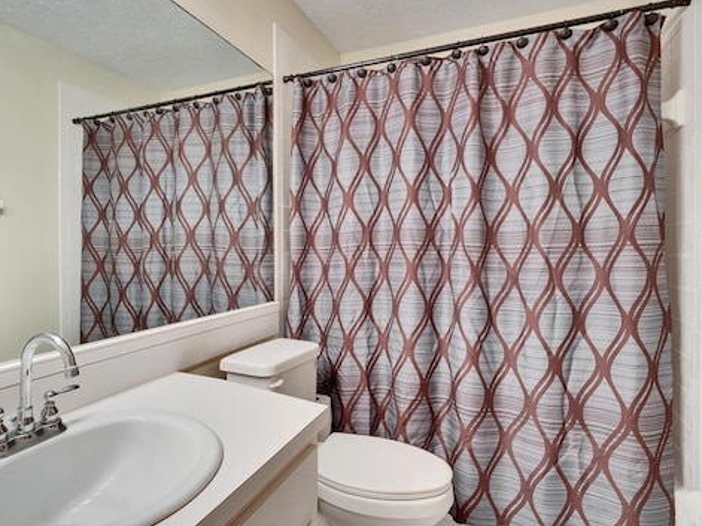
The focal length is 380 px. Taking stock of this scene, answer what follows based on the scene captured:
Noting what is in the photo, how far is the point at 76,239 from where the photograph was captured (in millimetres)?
926

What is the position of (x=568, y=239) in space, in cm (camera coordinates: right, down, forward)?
(75, -9, 142)

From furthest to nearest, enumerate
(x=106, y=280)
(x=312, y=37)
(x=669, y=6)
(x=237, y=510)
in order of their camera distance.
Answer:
(x=312, y=37)
(x=669, y=6)
(x=106, y=280)
(x=237, y=510)

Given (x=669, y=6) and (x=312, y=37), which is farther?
(x=312, y=37)

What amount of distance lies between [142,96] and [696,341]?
6.14 ft

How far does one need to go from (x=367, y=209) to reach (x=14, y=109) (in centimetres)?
120

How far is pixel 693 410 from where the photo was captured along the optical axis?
4.34ft

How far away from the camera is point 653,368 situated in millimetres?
1355

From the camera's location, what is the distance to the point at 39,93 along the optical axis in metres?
0.81

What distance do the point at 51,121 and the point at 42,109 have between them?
30mm

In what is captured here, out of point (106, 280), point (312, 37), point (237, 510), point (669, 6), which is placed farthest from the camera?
point (312, 37)

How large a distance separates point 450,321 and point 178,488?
1188mm

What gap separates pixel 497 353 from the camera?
1.52 metres

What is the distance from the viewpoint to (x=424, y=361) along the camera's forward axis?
1587mm

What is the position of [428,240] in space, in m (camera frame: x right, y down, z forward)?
(0.30, -0.09, 1.59)

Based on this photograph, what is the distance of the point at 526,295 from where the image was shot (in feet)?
4.83

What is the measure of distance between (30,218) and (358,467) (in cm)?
122

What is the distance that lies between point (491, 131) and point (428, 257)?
537 mm

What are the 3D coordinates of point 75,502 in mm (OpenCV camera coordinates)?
(-524, 453, 687)

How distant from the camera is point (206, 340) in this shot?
125 cm

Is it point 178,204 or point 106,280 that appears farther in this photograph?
point 178,204

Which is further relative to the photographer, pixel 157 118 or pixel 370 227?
pixel 370 227

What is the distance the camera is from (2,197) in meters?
0.75
